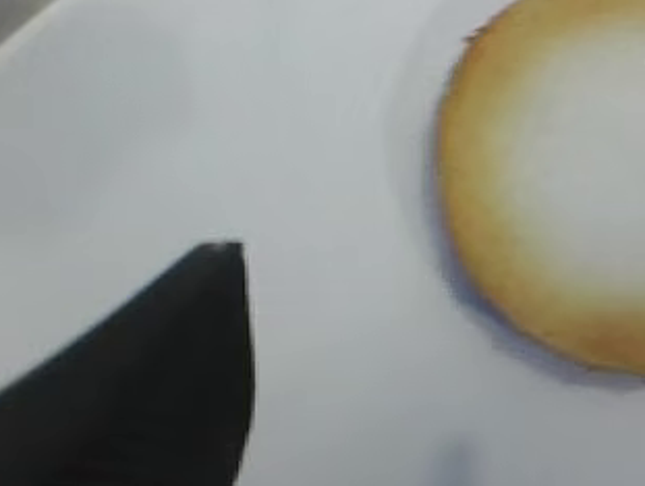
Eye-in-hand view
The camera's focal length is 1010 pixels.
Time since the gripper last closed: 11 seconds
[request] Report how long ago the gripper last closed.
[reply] The gripper last closed 11 seconds ago.
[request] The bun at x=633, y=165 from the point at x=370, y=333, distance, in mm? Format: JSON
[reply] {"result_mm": 77}
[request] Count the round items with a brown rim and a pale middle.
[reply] There is one.
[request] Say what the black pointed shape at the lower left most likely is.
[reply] It is most likely a finger of the gripper.
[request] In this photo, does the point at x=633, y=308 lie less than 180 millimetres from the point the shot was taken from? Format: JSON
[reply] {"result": false}
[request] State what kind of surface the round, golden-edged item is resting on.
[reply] A white surface
